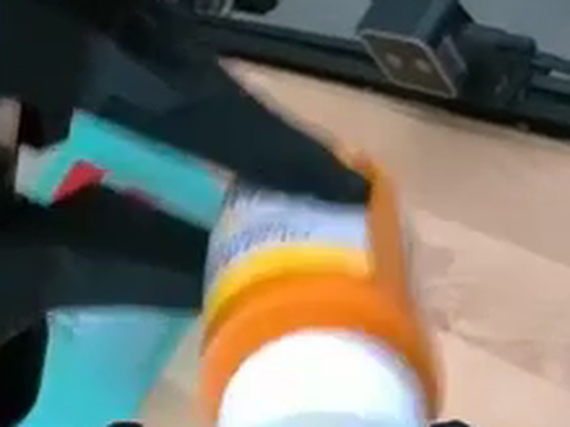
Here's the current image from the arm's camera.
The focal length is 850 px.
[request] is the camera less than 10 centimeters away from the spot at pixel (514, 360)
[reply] No
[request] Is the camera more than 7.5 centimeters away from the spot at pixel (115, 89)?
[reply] Yes
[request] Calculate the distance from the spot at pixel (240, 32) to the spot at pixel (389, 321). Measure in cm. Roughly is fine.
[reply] About 47 centimeters apart.
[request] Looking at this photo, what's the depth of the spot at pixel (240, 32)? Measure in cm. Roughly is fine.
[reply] About 57 centimeters from the camera.
